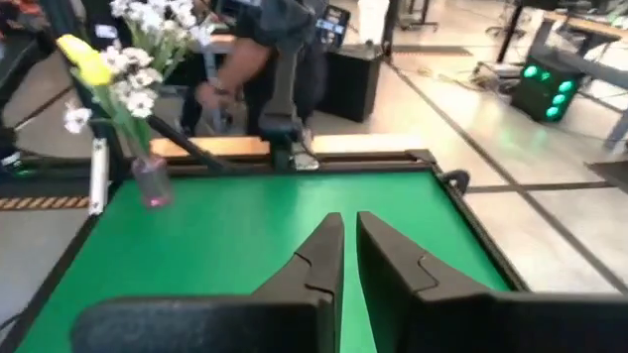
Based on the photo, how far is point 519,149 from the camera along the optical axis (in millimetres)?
2605

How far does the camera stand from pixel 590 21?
2680mm

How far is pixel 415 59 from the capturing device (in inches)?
173.78

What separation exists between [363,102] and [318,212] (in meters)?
2.222

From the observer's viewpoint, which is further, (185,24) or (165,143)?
(165,143)

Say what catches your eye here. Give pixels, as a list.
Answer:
- clear vase (149, 180)
- green mat (350, 245)

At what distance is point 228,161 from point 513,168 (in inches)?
90.93

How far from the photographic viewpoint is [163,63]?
542 millimetres

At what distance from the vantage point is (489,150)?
8.424ft

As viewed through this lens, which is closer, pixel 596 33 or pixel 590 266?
pixel 590 266

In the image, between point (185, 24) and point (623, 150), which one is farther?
point (623, 150)

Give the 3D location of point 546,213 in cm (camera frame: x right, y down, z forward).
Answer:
(142.2, 22.8, 197.0)

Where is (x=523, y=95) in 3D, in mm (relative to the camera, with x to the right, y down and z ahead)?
(2078, -803, 3181)

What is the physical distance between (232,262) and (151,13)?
439 mm

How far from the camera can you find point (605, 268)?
1.650m

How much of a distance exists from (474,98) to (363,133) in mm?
1541

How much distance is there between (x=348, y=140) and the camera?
2.938 ft

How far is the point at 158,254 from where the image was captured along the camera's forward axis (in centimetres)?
55.2
